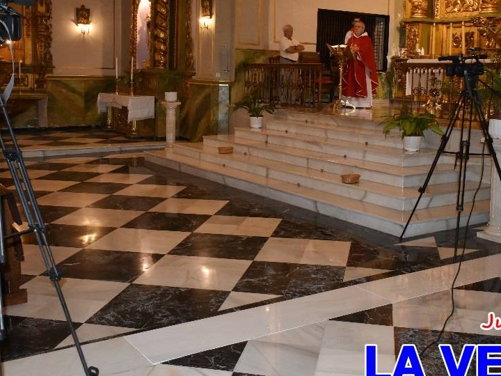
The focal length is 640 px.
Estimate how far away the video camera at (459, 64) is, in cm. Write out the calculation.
Endpoints: (445, 69), (487, 58)
True size ≈ 31.0 cm
Size in pixels = √((487 − 445)² + (69 − 58)²) = 43 px
Distance from the camera = focal length × true size ÷ size in pixels = 640 × 31.0 ÷ 43 = 461.4 cm
